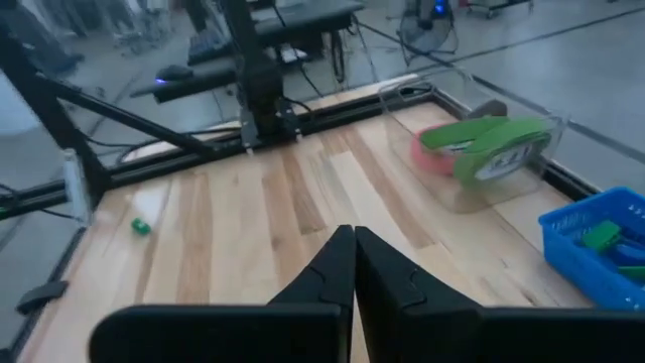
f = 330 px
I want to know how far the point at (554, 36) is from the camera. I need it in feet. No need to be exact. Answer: roughly 11 feet
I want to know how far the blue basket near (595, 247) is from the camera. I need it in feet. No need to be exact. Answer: roughly 1 foot
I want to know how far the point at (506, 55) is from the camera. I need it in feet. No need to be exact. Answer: roughly 10 feet
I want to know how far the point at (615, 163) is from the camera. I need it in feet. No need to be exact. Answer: roughly 6 feet
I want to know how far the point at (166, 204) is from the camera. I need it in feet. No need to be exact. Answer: roughly 2 feet
